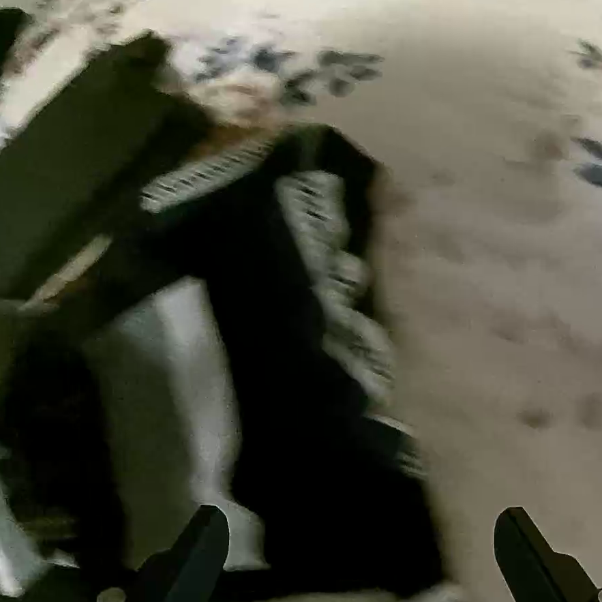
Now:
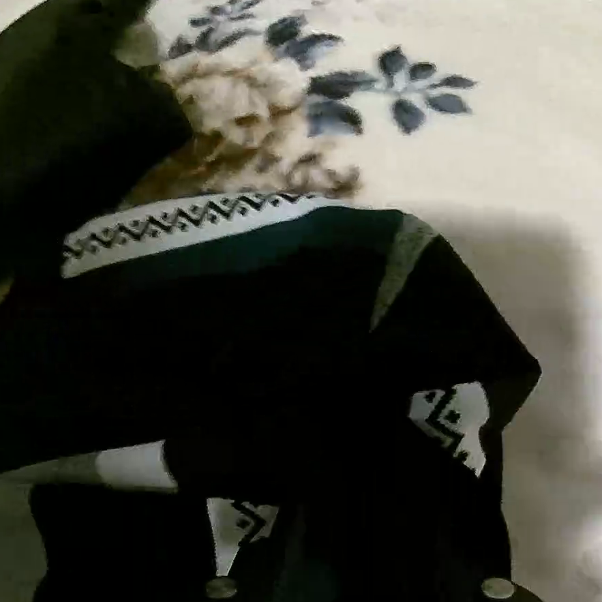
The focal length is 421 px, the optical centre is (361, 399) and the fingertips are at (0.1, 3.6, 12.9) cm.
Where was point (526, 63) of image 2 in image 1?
[422, 31]
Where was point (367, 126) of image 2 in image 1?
[317, 99]
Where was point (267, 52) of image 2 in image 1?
[252, 70]
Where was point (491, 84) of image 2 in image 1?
[395, 54]
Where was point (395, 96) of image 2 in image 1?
[332, 78]
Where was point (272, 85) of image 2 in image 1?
[259, 90]
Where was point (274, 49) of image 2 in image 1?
[256, 68]
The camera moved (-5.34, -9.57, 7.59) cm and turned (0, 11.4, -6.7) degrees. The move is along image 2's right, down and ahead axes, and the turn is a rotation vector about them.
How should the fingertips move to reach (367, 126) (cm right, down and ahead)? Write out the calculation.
Same point in image 1: (317, 99)
Lens distortion: large, but it has little effect on this depth
Without the rotation = (317, 99) rotated by (0, -11.4, 6.7) degrees = (267, 81)
Shift in x = 267 - 367 = -100 px
Pixels from centre = 267 - 361 = -94 px
Depth = (focal length × move right - pixels from centre × move ahead) / shift = (421 × (-5.34) - (-94) × 7.59) / (-100) = (-2248.14 - (-713.46)) / (-100) = -1534.68 / (-100) = 15.3 cm
Right of the camera ≈ 0.3 cm
Down from the camera ≈ -11.7 cm
From the fingertips = (right, down, depth) - fingertips = (0.3, -11.7, 15.3) - (0.1, 3.6, 12.9) = (0.2, -15.3, 2.4) cm
Would the fingertips close on that exact spot? no
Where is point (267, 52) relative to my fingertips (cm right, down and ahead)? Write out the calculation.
Same point in image 1: (252, 70)
Lens distortion: large, but it has little effect on this depth
Without the rotation = (252, 70) rotated by (0, -11.4, 6.7) degrees = (200, 32)
Shift in x = 200 - 267 = -67 px
Pixels from centre = 200 - 361 = -161 px
Depth = (focal length × move right - pixels from centre × move ahead) / shift = (421 × (-5.34) - (-161) × 7.59) / (-67) = (-2248.14 - (-1221.99)) / (-67) = -1026.15 / (-67) = 15.3 cm
Right of the camera ≈ -4.8 cm
Down from the camera ≈ -17.5 cm
From the fingertips = (right, down, depth) - fingertips = (-4.8, -17.5, 15.3) - (0.1, 3.6, 12.9) = (-4.9, -21.1, 2.4) cm
Would the fingertips close on that exact spot? no
